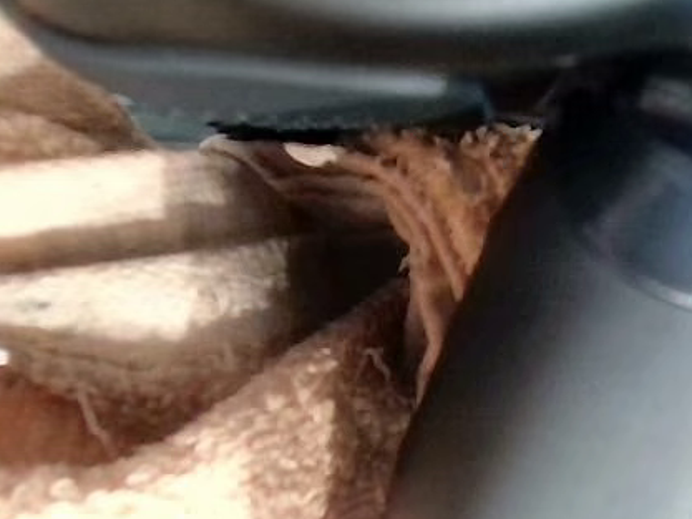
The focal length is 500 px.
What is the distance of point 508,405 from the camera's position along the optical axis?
6.2cm

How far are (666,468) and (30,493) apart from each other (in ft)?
0.289

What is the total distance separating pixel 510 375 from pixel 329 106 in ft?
0.135

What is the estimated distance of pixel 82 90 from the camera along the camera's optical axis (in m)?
0.091

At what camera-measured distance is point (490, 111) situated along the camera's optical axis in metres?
0.063

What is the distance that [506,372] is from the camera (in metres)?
0.062

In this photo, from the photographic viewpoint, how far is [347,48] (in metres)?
0.056

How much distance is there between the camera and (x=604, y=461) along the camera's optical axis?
0.056 metres

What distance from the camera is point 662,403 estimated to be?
0.176ft

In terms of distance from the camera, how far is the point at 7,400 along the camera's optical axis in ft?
0.283

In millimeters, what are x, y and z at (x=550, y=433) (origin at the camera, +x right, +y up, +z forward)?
(25, -22, 58)

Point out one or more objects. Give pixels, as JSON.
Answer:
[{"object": "cloth", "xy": [115, 375]}]

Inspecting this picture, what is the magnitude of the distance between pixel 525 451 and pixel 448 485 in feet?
0.043

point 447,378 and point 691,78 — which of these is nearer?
point 691,78

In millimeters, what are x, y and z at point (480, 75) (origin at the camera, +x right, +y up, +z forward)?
(15, 21, 57)

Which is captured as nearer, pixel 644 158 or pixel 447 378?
pixel 644 158

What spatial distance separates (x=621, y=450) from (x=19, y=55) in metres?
0.109
